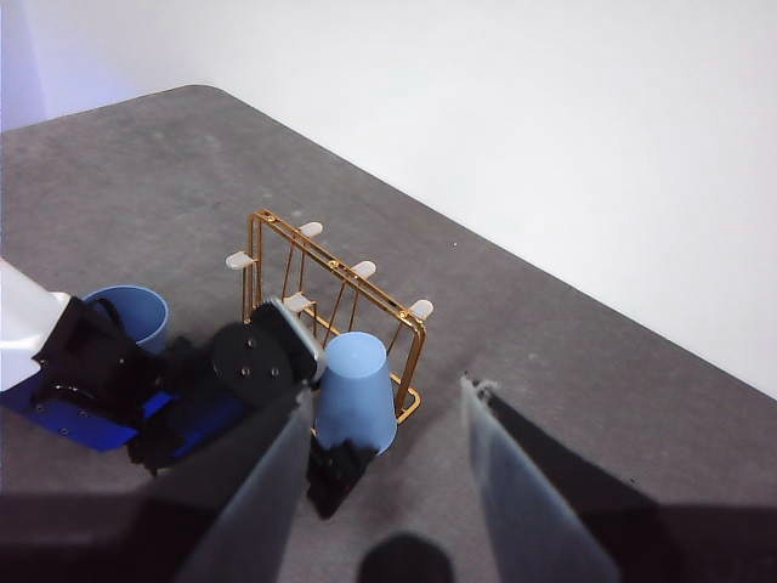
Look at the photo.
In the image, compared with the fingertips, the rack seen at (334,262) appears higher.
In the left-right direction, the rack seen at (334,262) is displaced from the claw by 6.0 cm to the left.
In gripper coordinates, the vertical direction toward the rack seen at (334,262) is down.
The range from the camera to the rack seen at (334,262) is 52.3 cm.
